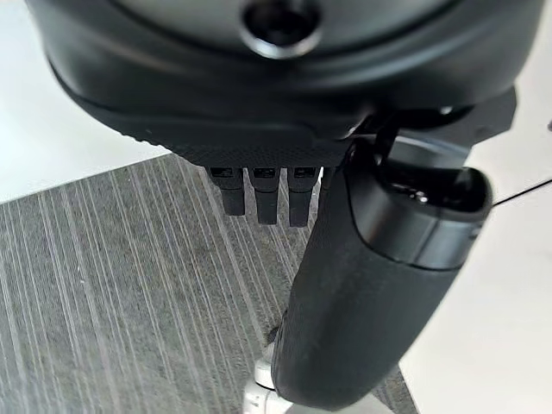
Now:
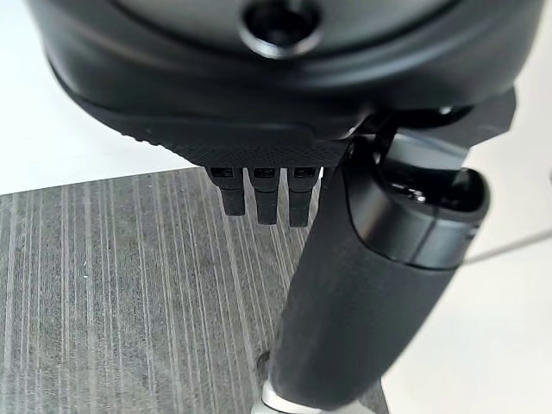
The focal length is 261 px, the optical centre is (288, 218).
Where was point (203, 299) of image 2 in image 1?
[205, 287]
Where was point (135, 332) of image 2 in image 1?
[143, 327]
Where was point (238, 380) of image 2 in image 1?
[251, 357]
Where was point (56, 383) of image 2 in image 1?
[75, 386]
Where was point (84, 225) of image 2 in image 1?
[69, 230]
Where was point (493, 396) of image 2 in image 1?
[498, 343]
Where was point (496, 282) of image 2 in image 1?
[494, 235]
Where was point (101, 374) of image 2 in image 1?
[117, 372]
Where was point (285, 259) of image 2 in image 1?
[281, 237]
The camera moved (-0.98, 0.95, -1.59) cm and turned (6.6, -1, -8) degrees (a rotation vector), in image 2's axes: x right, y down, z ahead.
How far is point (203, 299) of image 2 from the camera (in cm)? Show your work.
Same point in image 1: (205, 287)
Lens distortion: small
Corrected for the turn = (205, 287) rotated by (-6.6, 1, 8) degrees = (196, 307)
Shift in y = 307 - 299 = 8 px, too small to triangulate
Depth: about 53.1 cm
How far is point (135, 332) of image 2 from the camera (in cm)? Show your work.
Same point in image 1: (143, 327)
Lens distortion: small
Corrected for the turn = (143, 327) rotated by (-6.6, 1, 8) degrees = (125, 340)
Shift in x = 125 - 135 = -10 px
Pixels from centre = 125 - 288 = -163 px
Depth = (focal length * move right - pixels from centre * move ahead) / shift = (261 * (-0.98) - (-163) * (-1.59)) / (-10) = (-255.78 - 259.17) / (-10) = -514.95 / (-10) = 51.5 cm
